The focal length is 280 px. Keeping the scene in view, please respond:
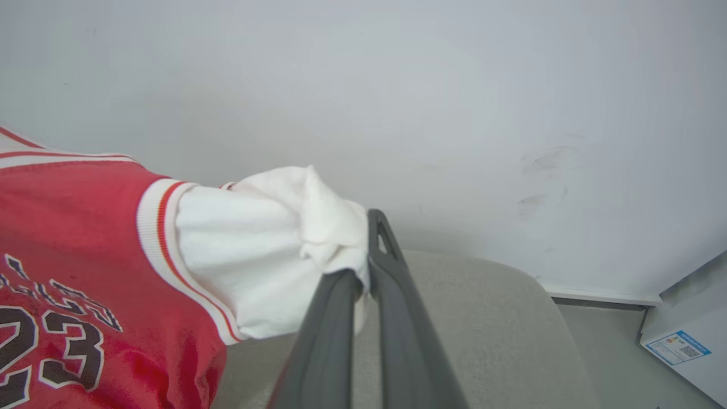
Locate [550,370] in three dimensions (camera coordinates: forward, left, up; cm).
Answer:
(34.1, -24.0, -21.7)

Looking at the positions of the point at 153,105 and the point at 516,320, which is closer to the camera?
the point at 516,320

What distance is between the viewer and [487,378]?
1.051ft

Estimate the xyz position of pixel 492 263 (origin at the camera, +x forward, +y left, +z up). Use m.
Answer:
(0.472, -0.223, -0.107)

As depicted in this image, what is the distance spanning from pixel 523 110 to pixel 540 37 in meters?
0.11

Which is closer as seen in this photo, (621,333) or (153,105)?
(153,105)

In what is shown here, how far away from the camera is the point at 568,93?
0.42m

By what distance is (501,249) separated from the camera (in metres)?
0.66

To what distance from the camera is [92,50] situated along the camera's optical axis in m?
0.40

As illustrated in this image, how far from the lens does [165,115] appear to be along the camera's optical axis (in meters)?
0.46

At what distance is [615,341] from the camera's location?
71.1cm

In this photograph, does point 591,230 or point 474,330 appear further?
point 591,230

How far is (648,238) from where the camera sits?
620 millimetres

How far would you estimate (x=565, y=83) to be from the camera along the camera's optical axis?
40.8 cm

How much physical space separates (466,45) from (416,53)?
0.07 meters

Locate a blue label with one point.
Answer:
[679,347]

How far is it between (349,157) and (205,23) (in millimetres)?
287

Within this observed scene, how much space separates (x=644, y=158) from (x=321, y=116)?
1.929 feet
